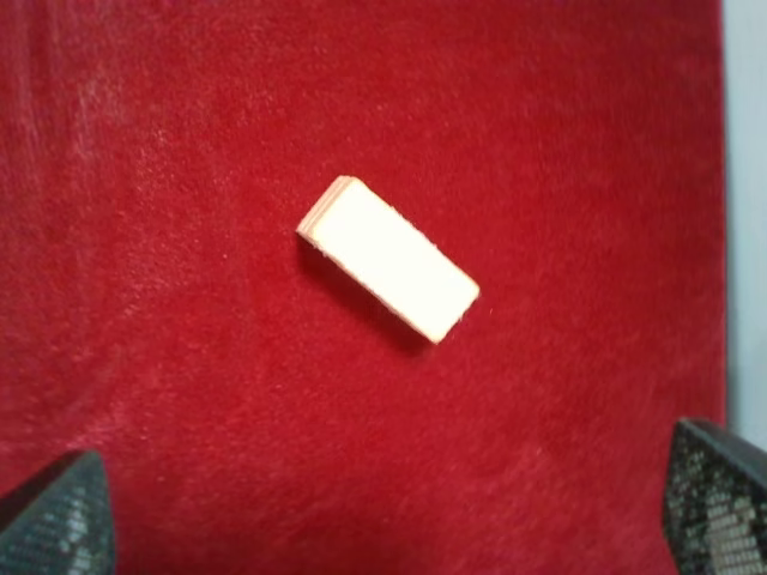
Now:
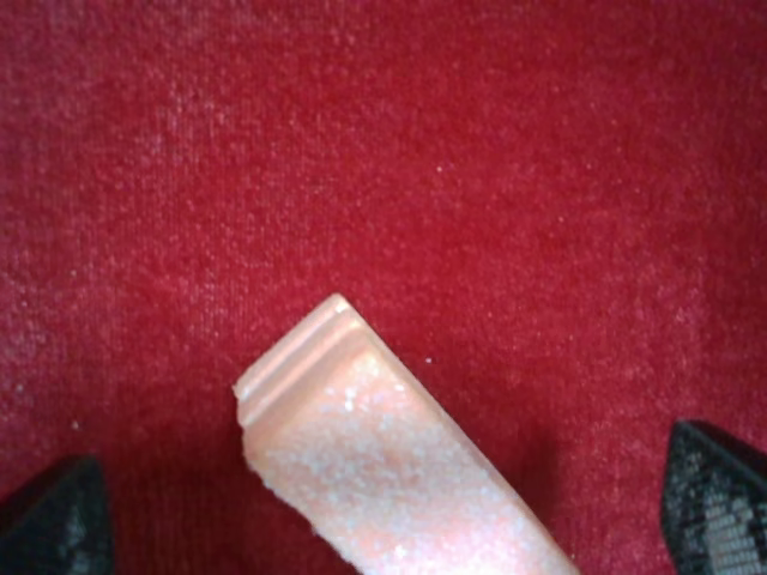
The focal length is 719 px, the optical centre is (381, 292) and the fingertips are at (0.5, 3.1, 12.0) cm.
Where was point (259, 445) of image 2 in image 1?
[310, 232]
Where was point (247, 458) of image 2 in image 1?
[306, 239]
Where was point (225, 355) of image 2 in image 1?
[290, 216]
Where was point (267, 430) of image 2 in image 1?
[313, 226]
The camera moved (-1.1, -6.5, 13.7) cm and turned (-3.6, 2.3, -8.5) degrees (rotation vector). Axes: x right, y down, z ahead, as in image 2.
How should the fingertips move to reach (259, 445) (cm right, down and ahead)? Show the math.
Match in image 1: (310, 232)
Lens distortion: small
With the camera's turn undone = (310, 232) rotated by (3.6, -2.3, 8.5) degrees = (293, 174)
Disparity in y = 174 - 445 = -271 px
Pixels from centre = 174 - 292 = -118 px
Depth = (focal length · move down - pixels from centre · move ahead) / disparity = (719 · (-6.5) - (-118) · 13.7) / (-271) = (-4673.5 - (-1616.6)) / (-271) = -3056.9 / (-271) = 11.3 cm
Right of the camera = (x - centre x) · depth / focal length = (259 - 381) · 11.3 / 719 = -1.9 cm
Down from the camera = (y - centre y) · depth / focal length = (445 - 292) · 11.3 / 719 = 2.4 cm
From the fingertips = (right, down, depth) - fingertips = (-1.9, 2.4, 11.3) - (0.5, 3.1, 12.0) = (-2.4, -0.7, -0.7) cm
Would closing now pinch that exact spot? maybe
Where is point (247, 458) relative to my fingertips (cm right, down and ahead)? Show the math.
Match in image 1: (306, 239)
Lens distortion: small
With the camera's turn undone = (306, 239) rotated by (3.6, -2.3, 8.5) degrees = (288, 180)
Disparity in y = 180 - 458 = -278 px
Pixels from centre = 180 - 292 = -112 px
Depth = (focal length · move down - pixels from centre · move ahead) / disparity = (719 · (-6.5) - (-112) · 13.7) / (-278) = (-4673.5 - (-1534.4)) / (-278) = -3139.1 / (-278) = 11.3 cm
Right of the camera = (x - centre x) · depth / focal length = (247 - 381) · 11.3 / 719 = -2.1 cm
Down from the camera = (y - centre y) · depth / focal length = (458 - 292) · 11.3 / 719 = 2.6 cm
From the fingertips = (right, down, depth) - fingertips = (-2.1, 2.6, 11.3) - (0.5, 3.1, 12.0) = (-2.6, -0.5, -0.7) cm
Would closing now pinch that exact spot? maybe
